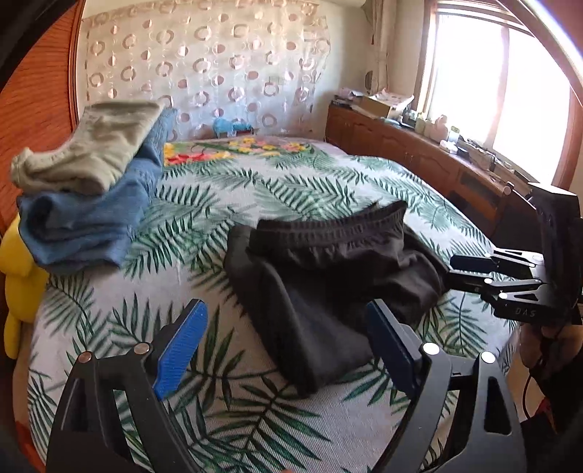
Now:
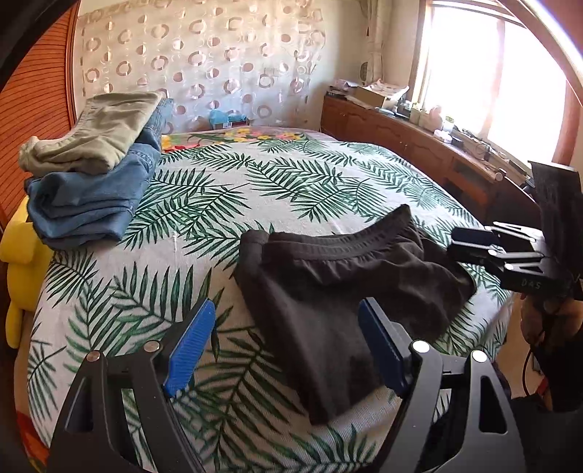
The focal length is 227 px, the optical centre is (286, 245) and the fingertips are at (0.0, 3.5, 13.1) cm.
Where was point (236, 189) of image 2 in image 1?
[244, 210]
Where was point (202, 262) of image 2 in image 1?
[209, 297]
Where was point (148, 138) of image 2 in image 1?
[148, 153]
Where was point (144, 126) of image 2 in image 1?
[143, 140]
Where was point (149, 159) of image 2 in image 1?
[149, 178]
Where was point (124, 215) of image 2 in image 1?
[122, 241]
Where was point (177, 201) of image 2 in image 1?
[180, 224]
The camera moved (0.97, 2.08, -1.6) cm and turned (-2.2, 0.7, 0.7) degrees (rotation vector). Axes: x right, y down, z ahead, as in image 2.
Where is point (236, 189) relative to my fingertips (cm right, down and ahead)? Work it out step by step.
Same point in image 1: (244, 210)
Lens distortion: too large to triangulate
Depth ≈ 26.5 cm
Right of the camera ≈ -6.1 cm
Down from the camera ≈ -6.8 cm
From the fingertips = (right, down, depth) - fingertips = (-6.1, -6.8, 26.5) - (0.0, 3.5, 13.1) = (-6.1, -10.3, 13.4) cm
Between the fingers? no
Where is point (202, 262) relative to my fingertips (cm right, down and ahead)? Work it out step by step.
Same point in image 1: (209, 297)
Lens distortion: too large to triangulate
Depth ≈ 17.9 cm
Right of the camera ≈ -7.0 cm
Down from the camera ≈ 1.5 cm
From the fingertips = (right, down, depth) - fingertips = (-7.0, 1.5, 17.9) - (0.0, 3.5, 13.1) = (-7.0, -2.0, 4.8) cm
Between the fingers? no
